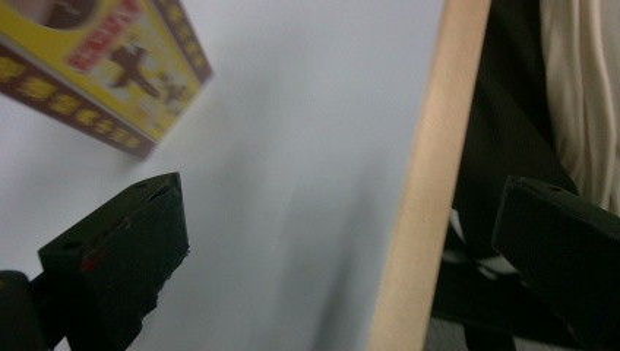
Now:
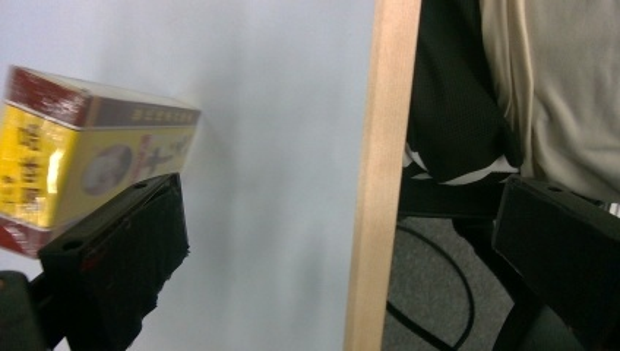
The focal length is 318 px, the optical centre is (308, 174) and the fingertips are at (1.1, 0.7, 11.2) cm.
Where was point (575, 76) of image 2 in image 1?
out of view
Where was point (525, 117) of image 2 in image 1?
[602, 182]
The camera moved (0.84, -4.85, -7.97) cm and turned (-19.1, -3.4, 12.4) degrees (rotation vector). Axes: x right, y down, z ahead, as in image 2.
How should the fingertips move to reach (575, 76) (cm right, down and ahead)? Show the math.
In image 1: out of view, so can't triangulate
Depth ≈ 21.1 cm
Right of the camera ≈ 17.9 cm
Down from the camera ≈ -6.6 cm
Offset = (right, down, depth) - fingertips = (17.9, -6.6, 21.1) - (1.1, 0.7, 11.2) = (16.8, -7.3, 9.9) cm
Would closing now pinch that exact spot? no
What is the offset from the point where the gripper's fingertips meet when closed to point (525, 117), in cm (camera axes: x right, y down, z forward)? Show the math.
In image 1: (602, 182)
Lens distortion: small
With the camera's turn undone = (602, 182) rotated by (19.1, 3.4, -12.4) degrees = (650, -7)
Parallax in x = 650 - 525 = 125 px
Pixels from centre = 650 - 308 = 342 px
Depth = (focal length × move right - pixels from centre × move ahead) / parallax = (318 × 0.84 - 342 × (-7.97)) / 125 = (267.12 - (-2725.74)) / 125 = 2992.86 / 125 = 23.9 cm
Right of the camera ≈ 16.5 cm
Down from the camera ≈ -4.4 cm
Offset = (right, down, depth) - fingertips = (16.5, -4.4, 23.9) - (1.1, 0.7, 11.2) = (15.4, -5.1, 12.7) cm
Would closing now pinch that exact spot? no
